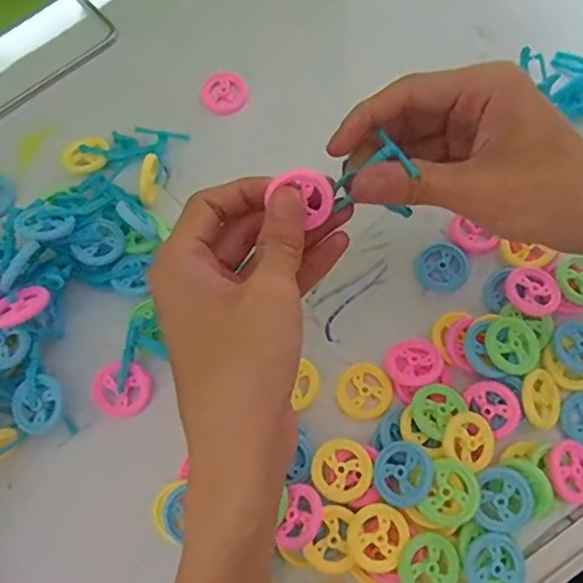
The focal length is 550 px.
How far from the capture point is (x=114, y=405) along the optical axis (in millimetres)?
297

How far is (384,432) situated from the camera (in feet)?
0.926

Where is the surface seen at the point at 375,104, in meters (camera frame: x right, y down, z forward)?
(0.037, -0.082, 0.242)

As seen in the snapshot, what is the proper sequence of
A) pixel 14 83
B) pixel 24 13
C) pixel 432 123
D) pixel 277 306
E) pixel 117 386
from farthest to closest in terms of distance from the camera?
1. pixel 24 13
2. pixel 14 83
3. pixel 117 386
4. pixel 432 123
5. pixel 277 306

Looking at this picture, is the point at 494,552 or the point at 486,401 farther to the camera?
the point at 486,401

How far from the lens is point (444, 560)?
25.7 centimetres

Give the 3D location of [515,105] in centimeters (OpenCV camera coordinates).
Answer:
(9.2, -7.7, 22.7)

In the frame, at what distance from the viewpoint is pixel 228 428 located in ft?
0.624

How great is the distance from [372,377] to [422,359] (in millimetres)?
28

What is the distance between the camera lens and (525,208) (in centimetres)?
22.7

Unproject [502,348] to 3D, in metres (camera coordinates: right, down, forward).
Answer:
(0.107, 0.029, 0.279)

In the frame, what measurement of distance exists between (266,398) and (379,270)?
5.82 inches

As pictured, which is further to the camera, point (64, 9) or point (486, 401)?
point (64, 9)

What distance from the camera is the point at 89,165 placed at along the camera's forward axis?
0.347m

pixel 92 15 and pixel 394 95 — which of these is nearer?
pixel 394 95

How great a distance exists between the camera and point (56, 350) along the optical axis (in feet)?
1.010

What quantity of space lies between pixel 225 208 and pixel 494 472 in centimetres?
17.7

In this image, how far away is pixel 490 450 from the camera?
0.271 m

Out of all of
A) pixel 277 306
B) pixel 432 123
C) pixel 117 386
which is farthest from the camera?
pixel 117 386

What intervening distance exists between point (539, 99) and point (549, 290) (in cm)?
11.1

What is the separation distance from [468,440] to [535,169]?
0.431 feet

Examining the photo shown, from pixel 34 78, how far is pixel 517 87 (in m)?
0.325

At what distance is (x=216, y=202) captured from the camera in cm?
24.4
